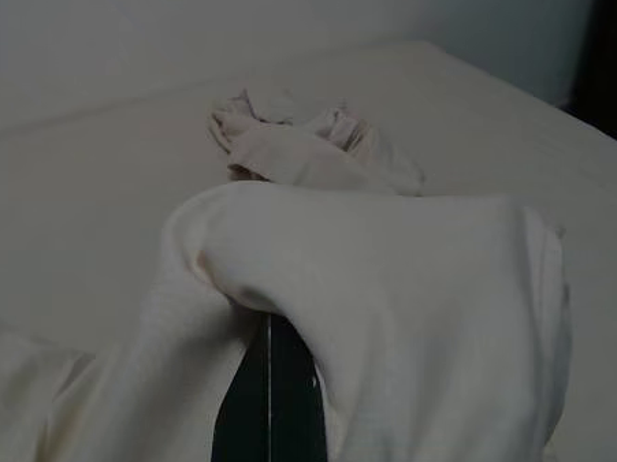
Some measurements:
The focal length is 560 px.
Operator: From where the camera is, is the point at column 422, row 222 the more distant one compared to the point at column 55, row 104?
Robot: no
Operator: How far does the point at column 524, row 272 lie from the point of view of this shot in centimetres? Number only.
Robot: 11.2
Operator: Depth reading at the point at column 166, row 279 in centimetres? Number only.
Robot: 11.3
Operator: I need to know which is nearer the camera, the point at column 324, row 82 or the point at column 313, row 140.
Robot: point at column 313, row 140
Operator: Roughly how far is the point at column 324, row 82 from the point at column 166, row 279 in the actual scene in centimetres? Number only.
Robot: 94.6
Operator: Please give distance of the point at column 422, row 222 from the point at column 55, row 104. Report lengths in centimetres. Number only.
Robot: 97.8
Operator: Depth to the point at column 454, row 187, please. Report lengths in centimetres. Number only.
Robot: 77.2
